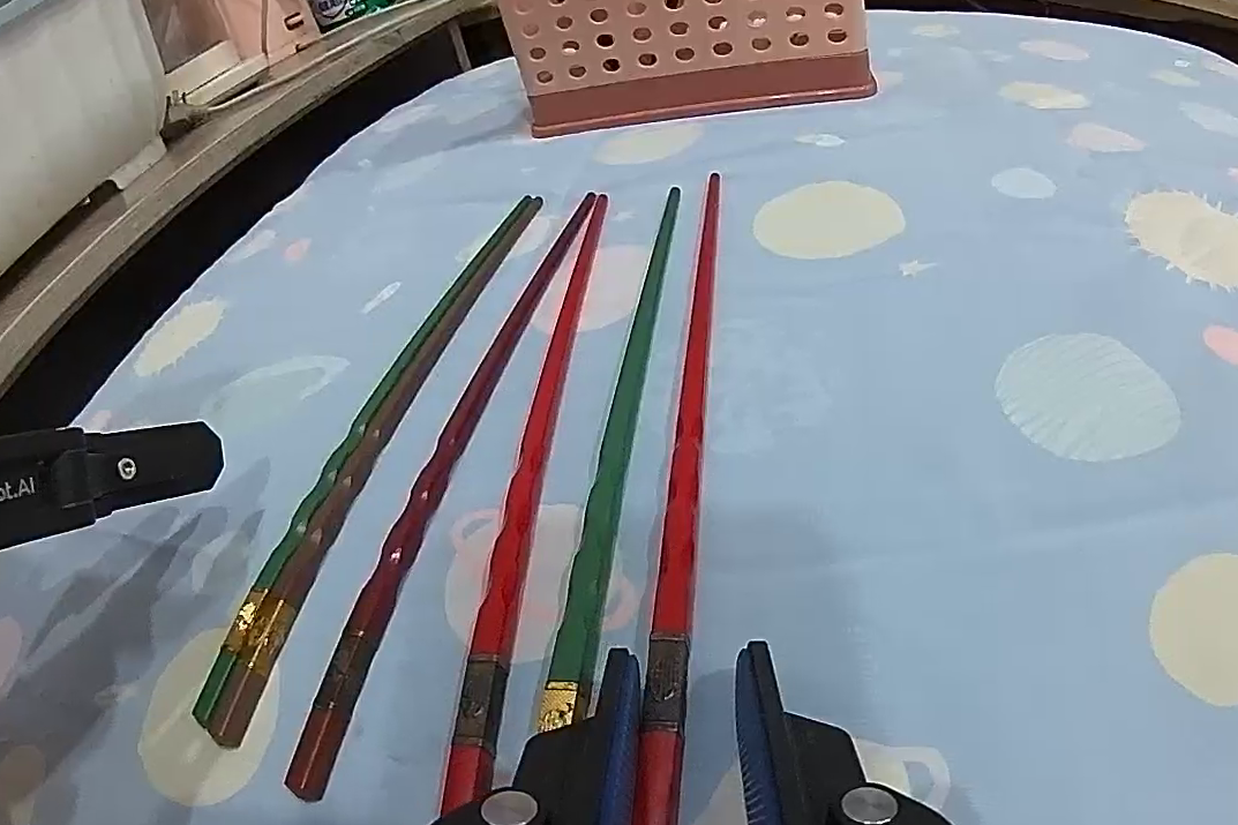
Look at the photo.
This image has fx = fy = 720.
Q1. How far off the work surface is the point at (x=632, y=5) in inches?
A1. 2.5 inches

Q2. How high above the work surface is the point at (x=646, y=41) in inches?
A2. 1.6 inches

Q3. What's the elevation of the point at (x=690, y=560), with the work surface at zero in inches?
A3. 0.0 inches

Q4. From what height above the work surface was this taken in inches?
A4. 4.8 inches

